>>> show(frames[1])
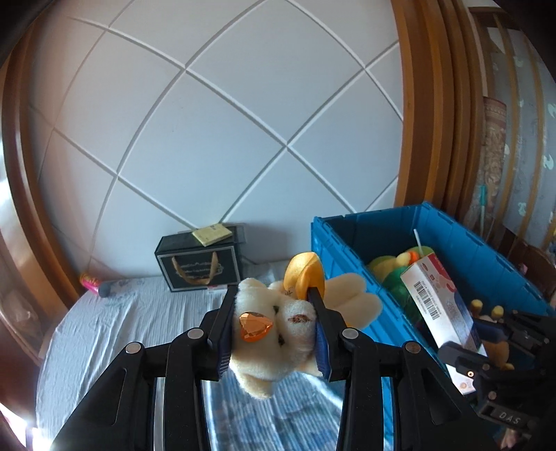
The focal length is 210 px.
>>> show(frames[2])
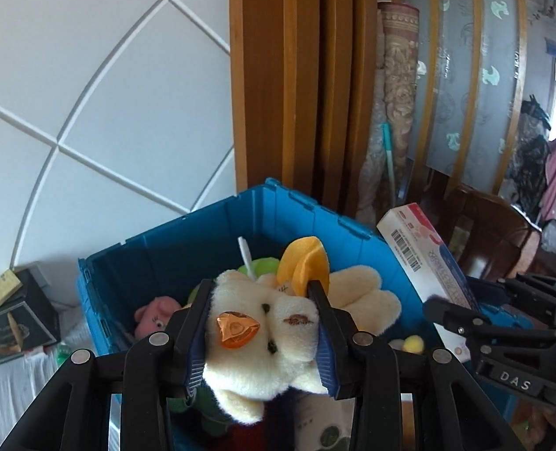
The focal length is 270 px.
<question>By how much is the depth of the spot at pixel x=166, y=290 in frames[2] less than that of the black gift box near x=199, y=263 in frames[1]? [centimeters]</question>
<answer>19.2</answer>
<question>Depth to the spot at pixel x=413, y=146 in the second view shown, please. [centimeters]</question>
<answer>118.5</answer>
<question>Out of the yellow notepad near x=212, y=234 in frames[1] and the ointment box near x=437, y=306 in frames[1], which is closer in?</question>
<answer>ointment box</answer>
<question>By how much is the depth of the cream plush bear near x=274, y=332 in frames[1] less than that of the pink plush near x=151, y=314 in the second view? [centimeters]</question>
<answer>32.3</answer>
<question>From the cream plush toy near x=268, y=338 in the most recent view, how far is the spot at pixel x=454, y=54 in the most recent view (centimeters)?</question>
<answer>136.6</answer>
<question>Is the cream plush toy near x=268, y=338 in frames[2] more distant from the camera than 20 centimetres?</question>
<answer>No.</answer>
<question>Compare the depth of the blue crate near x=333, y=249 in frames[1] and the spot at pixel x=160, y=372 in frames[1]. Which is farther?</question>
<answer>blue crate near x=333, y=249 in frames[1]</answer>
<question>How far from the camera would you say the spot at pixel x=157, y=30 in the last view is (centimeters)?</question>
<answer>45.4</answer>
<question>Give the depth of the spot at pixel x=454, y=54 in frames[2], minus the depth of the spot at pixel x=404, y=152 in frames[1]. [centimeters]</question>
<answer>20.8</answer>
